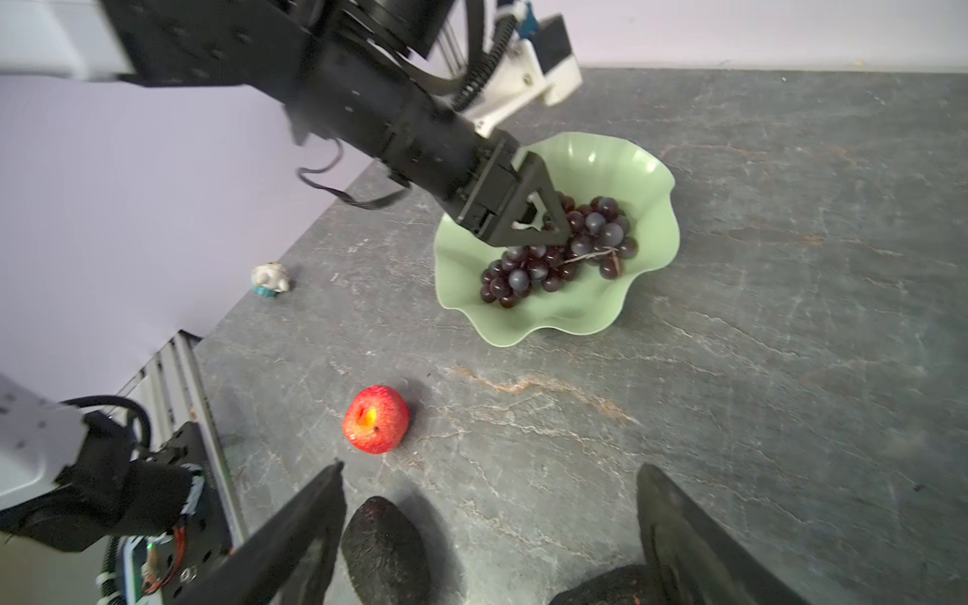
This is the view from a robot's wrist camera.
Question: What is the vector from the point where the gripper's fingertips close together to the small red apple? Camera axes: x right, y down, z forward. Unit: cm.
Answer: (-9.5, 5.1, 20.2)

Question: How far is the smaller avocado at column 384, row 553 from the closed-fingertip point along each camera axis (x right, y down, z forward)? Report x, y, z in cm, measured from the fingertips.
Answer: (-7.1, 11.9, 14.0)

